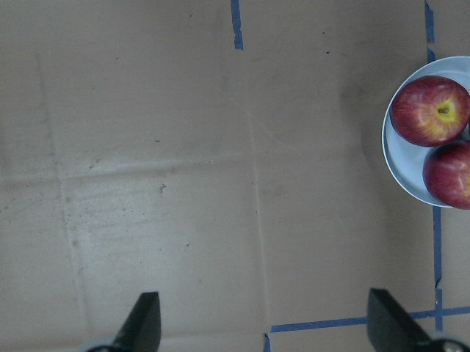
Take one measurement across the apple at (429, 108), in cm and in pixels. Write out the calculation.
Real span ≈ 7.7 cm
Edge pixels: (429, 75), (429, 146)
Apparent span = 146 − 75 = 71 px
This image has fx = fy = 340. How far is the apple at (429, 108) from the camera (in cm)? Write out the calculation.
Depth = focal length × real span / apparent span = 340 × 7.7 / 71 = 36.9 cm
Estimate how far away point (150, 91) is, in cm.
42.3
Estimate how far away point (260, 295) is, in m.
0.45
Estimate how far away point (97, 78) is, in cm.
42.1
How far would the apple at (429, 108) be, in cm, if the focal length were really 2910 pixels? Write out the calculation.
Depth = focal length × real span / apparent span = 2910 × 7.7 / 71 = 315.6 cm
